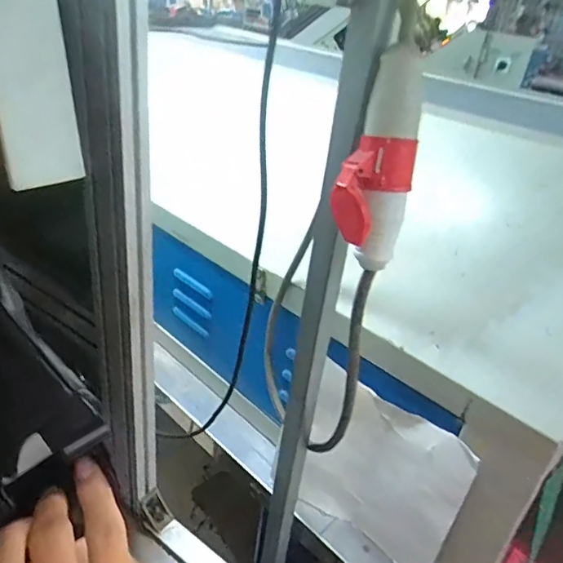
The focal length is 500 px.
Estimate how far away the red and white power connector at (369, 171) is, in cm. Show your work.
Endpoints: (414, 44), (359, 263)
Physical size ≈ 20.5 cm
Size in the image = √((414 − 359)² + (263 − 44)²) = 226 px
Distance = focal length × physical size ÷ size in the image = 500 × 20.5 ÷ 226 = 45.4 cm
